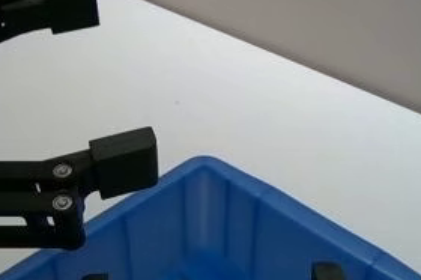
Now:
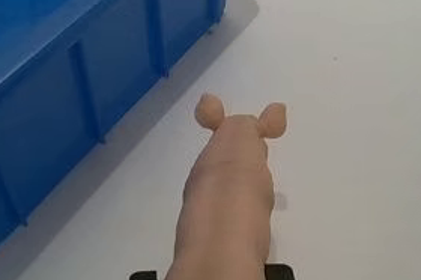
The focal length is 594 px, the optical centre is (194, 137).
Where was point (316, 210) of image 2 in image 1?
out of view
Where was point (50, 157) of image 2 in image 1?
out of view
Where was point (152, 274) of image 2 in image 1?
out of view
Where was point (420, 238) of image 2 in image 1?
out of view
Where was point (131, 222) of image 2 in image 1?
out of view
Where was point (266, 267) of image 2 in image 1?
out of view
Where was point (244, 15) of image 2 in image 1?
out of view
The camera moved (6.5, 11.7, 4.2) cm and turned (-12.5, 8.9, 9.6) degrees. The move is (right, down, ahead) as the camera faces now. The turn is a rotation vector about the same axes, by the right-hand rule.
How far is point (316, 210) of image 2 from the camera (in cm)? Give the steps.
Match in image 1: out of view, so can't triangulate
Estimated depth ≈ 22.8 cm
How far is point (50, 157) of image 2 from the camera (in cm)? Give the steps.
Match in image 1: out of view, so can't triangulate
Estimated depth ≈ 22.1 cm
